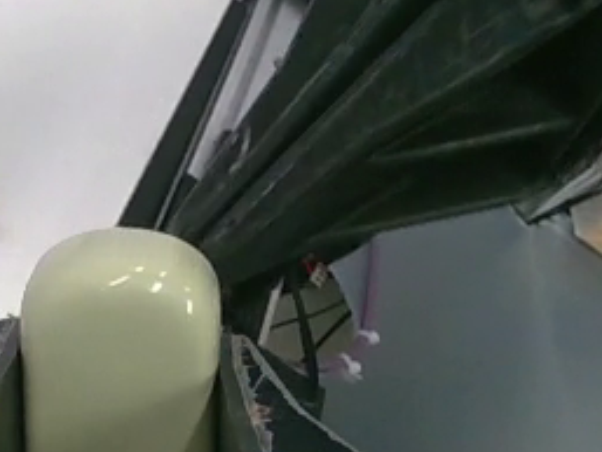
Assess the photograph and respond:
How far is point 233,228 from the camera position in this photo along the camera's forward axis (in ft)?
0.573

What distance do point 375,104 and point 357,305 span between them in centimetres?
48.4

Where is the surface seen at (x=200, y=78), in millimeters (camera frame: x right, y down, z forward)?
(-73, -106, 660)

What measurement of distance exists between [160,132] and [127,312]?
19.52 inches

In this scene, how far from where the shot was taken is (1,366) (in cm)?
11.5

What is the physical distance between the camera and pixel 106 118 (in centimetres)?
58.0

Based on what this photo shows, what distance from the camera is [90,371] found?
0.389 feet

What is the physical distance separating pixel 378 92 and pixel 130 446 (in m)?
0.090

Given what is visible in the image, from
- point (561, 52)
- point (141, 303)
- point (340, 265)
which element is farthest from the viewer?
point (340, 265)

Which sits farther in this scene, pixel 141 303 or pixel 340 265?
pixel 340 265

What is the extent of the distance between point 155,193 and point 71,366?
458mm

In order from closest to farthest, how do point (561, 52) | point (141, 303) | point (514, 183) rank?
point (141, 303), point (561, 52), point (514, 183)

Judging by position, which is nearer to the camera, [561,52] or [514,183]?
[561,52]

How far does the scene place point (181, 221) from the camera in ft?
0.593

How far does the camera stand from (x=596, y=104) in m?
0.187

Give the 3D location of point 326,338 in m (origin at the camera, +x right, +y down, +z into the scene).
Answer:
(0.015, 0.072, 0.600)

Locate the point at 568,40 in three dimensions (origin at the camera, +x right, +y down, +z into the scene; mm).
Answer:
(49, -34, 182)

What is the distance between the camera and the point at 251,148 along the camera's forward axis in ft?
0.574

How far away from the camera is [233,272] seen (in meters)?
0.177

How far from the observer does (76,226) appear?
51.9 centimetres
